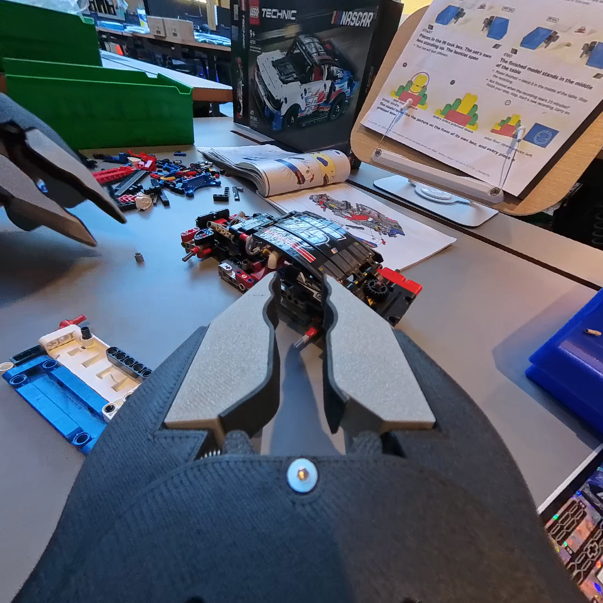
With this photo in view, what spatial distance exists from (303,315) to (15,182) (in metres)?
0.270

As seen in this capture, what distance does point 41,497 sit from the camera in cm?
13.1

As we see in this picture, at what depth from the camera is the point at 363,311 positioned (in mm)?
105

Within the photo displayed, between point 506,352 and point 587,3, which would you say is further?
point 587,3

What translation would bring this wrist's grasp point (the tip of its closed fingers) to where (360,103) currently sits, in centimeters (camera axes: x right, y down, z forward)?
(11.7, -37.7, 34.6)

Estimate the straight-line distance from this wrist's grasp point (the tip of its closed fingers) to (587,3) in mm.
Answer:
541

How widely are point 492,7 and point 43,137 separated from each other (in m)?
0.598

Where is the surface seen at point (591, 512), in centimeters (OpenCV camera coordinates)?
(18.0, 13.1, 15.7)

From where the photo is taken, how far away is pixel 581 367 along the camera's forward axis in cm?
17.8

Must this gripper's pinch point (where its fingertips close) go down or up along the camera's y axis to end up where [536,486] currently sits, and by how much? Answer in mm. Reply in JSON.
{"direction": "down", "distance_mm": 134}

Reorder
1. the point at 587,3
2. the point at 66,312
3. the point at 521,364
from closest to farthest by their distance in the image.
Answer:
the point at 66,312 → the point at 521,364 → the point at 587,3

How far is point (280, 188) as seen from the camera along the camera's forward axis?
0.421m

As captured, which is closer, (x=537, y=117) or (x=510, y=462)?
(x=510, y=462)

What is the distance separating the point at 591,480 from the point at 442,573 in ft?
0.762

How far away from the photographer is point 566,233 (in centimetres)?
147.3

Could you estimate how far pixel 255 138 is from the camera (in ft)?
2.263

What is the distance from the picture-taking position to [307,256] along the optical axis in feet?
0.655

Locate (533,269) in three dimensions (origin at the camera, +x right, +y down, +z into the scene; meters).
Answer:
(0.337, -0.046, 0.367)

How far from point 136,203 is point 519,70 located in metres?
0.560

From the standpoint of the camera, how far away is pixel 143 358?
194 mm

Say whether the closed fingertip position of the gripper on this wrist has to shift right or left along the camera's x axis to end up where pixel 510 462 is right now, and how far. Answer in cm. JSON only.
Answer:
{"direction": "right", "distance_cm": 4.7}

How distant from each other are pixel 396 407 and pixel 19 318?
0.947 ft

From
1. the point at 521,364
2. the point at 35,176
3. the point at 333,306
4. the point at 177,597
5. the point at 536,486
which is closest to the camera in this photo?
the point at 177,597

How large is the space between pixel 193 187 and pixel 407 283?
0.367m

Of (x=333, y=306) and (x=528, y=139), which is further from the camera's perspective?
(x=528, y=139)

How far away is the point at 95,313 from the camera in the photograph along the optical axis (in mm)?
217

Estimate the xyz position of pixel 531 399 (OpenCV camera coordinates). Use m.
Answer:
(0.192, 0.082, 0.211)
